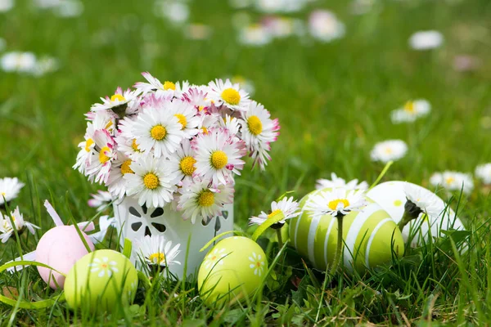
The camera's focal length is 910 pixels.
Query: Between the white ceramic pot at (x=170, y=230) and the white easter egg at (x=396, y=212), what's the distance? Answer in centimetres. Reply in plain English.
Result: approx 11.4 centimetres
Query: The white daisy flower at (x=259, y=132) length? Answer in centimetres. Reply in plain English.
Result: I make the white daisy flower at (x=259, y=132) about 3.2 centimetres.
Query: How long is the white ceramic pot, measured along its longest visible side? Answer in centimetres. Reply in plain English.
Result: Estimated 5.5 centimetres.
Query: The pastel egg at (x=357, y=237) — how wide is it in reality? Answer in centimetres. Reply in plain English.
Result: Close to 3.9 centimetres.
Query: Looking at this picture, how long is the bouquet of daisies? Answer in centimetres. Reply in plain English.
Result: Roughly 9.0 centimetres.
